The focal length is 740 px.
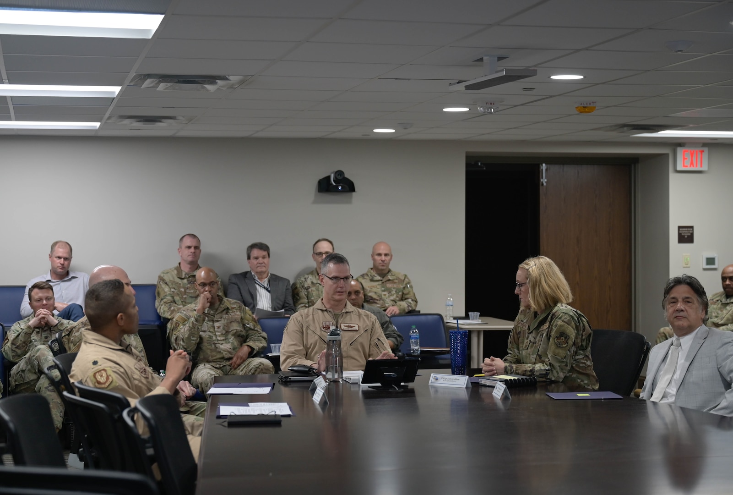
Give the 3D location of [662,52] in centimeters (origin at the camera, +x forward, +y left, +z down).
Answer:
(438, -174, -115)

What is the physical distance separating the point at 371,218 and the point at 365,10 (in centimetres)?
528

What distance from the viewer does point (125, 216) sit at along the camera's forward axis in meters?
8.19

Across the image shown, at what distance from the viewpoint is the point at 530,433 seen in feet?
8.29

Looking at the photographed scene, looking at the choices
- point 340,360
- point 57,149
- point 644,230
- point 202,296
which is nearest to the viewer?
point 340,360

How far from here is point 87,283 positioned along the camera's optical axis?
25.5 ft

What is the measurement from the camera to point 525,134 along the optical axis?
26.4ft

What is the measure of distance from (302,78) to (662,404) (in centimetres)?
317

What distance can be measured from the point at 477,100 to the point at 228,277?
379 centimetres

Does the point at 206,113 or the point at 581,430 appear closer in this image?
the point at 581,430

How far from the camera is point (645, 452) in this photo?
7.46 feet

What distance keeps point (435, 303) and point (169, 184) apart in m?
3.35

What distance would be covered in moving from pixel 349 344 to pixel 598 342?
141cm

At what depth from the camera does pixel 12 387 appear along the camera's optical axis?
19.0 feet

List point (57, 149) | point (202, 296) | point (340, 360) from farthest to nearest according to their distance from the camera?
point (57, 149)
point (202, 296)
point (340, 360)

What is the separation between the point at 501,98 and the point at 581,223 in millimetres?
4205

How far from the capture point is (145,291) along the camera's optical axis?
310 inches

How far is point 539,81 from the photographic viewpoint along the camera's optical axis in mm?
5227

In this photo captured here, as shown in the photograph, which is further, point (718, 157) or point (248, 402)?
point (718, 157)

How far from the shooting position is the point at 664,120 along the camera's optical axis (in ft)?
23.5

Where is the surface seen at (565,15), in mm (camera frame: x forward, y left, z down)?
(3658, -978, -1139)

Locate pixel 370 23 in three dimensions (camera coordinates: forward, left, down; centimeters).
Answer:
(376, -2, -113)

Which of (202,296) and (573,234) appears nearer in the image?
(202,296)
